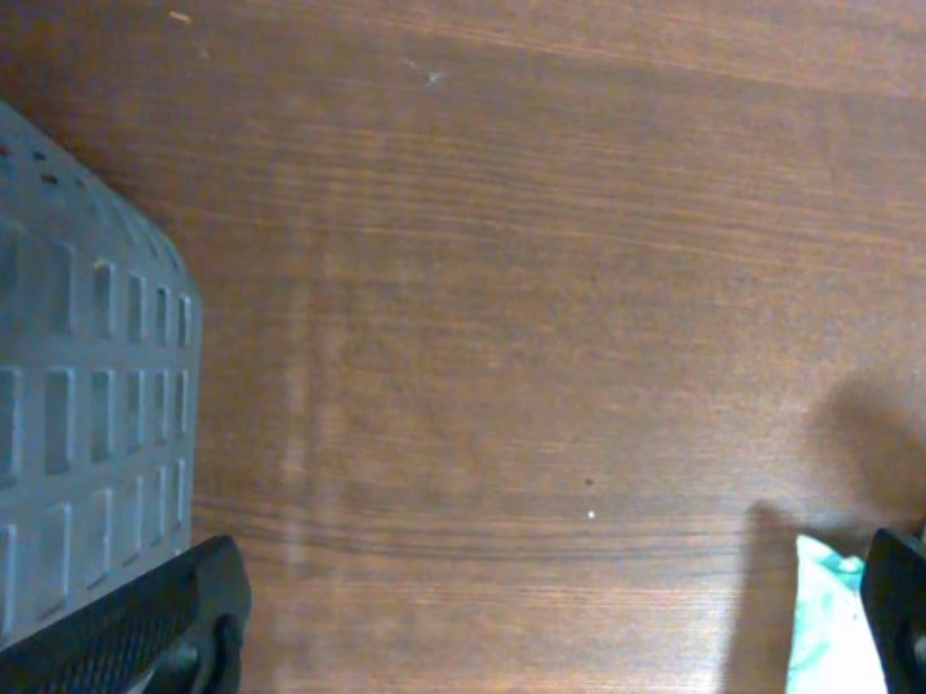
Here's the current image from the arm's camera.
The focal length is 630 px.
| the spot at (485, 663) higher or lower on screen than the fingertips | lower |
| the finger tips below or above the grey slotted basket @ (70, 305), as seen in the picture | below |
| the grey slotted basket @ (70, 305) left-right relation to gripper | left |
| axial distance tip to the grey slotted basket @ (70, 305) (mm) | 96 |
